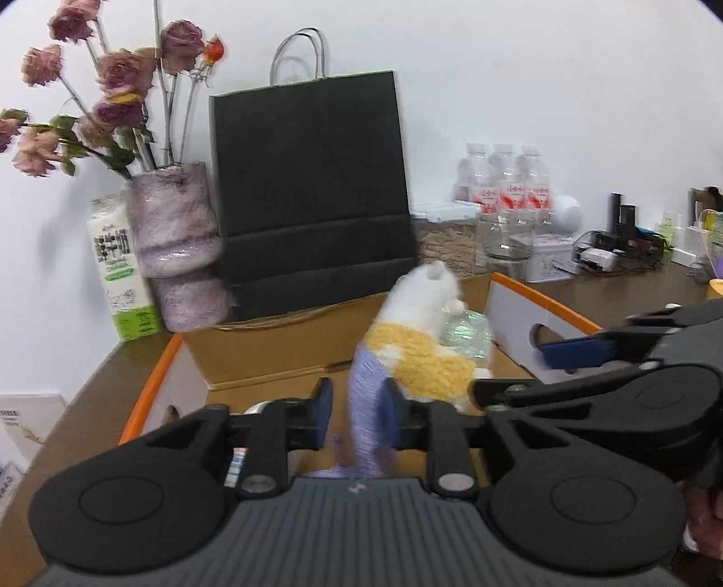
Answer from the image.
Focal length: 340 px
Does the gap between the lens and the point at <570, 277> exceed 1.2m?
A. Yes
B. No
B.
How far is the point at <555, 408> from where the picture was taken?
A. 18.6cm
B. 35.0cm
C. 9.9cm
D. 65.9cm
C.
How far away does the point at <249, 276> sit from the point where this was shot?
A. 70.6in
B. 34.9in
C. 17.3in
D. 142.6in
C.
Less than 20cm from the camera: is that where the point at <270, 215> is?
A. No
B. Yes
A.
